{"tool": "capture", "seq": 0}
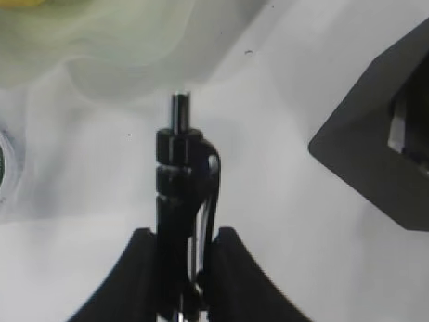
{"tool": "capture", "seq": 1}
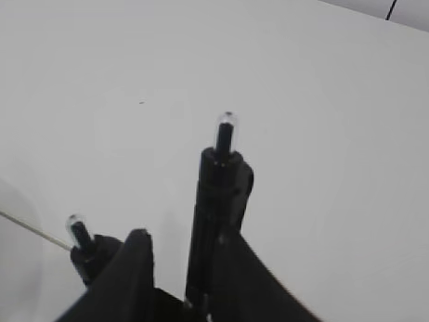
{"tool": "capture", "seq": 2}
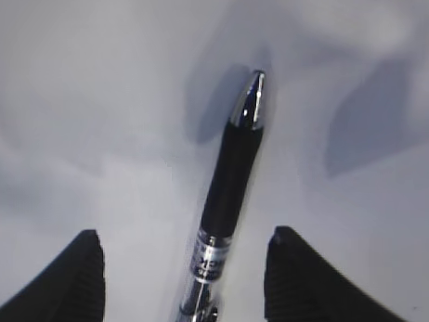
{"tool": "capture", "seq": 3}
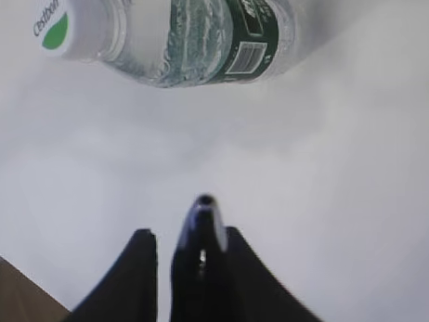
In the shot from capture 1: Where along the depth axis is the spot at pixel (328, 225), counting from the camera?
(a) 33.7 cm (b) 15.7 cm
a

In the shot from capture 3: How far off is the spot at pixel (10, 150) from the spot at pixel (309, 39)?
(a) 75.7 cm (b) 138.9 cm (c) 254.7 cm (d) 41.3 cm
d

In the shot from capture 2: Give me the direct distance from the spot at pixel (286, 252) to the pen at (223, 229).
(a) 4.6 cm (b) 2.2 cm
a

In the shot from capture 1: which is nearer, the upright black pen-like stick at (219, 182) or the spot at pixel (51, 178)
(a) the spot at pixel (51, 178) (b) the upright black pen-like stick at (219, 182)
b

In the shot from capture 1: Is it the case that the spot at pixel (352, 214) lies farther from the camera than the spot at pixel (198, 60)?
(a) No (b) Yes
a

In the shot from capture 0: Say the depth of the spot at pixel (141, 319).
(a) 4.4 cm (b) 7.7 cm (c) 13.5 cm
b

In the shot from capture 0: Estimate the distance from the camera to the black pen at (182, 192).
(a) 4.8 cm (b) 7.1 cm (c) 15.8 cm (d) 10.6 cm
d

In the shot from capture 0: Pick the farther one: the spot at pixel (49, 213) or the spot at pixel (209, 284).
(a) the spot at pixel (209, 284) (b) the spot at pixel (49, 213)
b

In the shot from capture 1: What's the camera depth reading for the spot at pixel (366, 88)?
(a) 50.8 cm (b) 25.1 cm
a

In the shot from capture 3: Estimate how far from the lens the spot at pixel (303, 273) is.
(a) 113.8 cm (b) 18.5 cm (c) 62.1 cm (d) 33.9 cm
d

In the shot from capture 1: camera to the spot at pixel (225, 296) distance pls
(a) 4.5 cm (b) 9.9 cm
b

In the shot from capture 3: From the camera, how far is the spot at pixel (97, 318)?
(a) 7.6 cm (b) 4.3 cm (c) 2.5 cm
a

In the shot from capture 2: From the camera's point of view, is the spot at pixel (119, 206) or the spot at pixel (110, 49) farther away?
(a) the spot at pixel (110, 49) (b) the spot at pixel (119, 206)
b

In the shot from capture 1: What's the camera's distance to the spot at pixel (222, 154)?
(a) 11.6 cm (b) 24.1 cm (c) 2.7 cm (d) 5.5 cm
a

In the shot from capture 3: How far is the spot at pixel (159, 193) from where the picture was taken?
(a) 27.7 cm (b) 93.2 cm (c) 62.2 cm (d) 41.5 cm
d

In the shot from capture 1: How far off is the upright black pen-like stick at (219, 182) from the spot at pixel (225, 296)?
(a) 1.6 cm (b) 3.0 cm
b

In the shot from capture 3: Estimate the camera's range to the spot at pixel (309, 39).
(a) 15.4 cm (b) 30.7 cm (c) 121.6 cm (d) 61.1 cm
b

